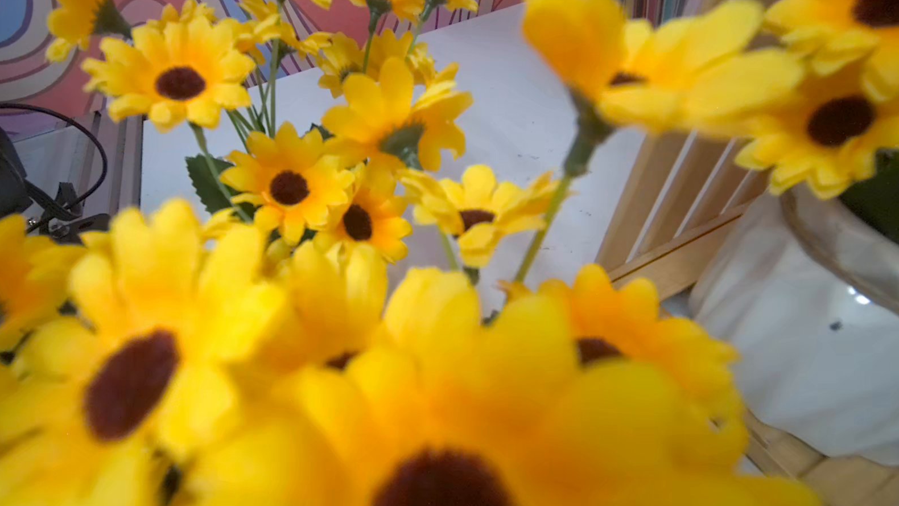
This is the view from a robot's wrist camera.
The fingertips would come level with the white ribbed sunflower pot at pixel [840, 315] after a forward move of 32 millimetres.
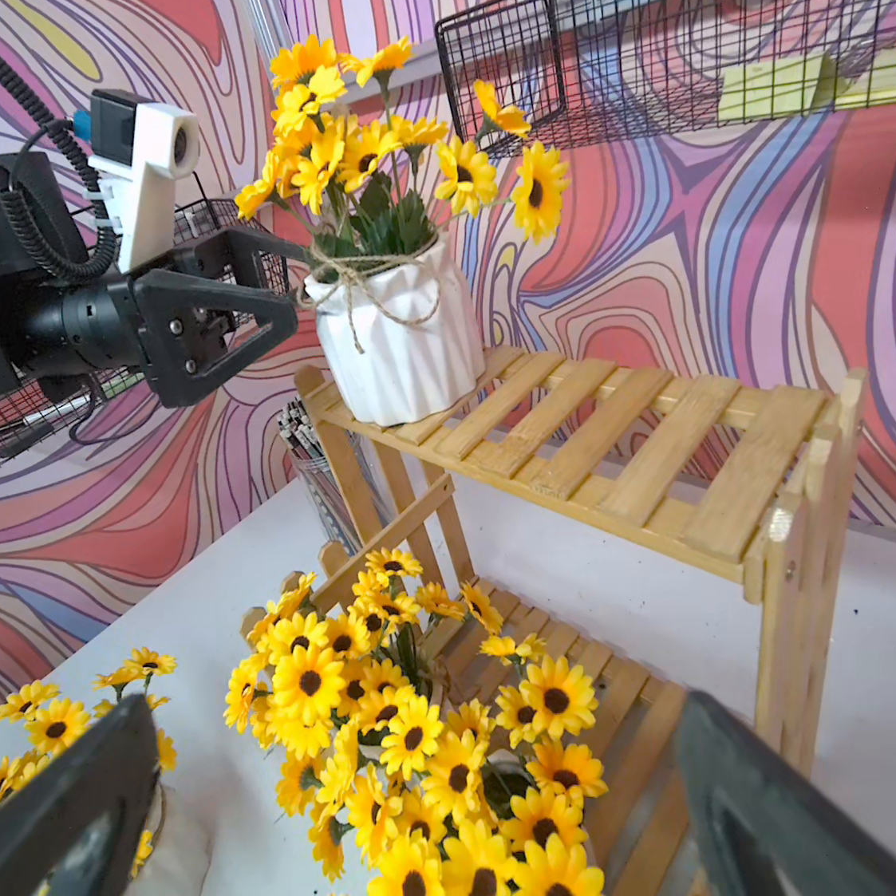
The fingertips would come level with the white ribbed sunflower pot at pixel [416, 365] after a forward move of 209 millimetres.
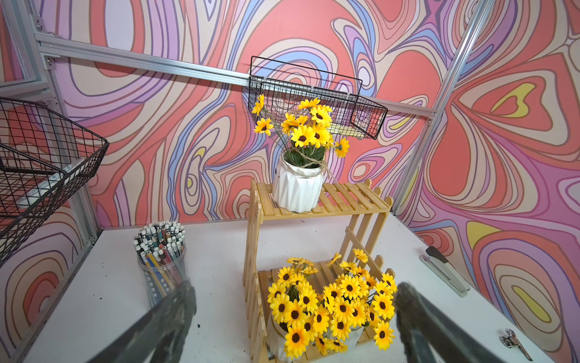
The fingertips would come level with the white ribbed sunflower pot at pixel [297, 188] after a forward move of 237 millimetres.
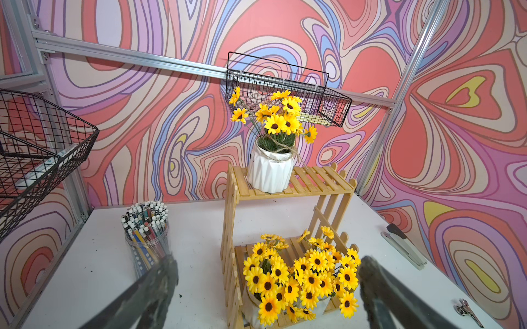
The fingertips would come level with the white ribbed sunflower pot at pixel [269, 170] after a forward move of 237 millimetres.
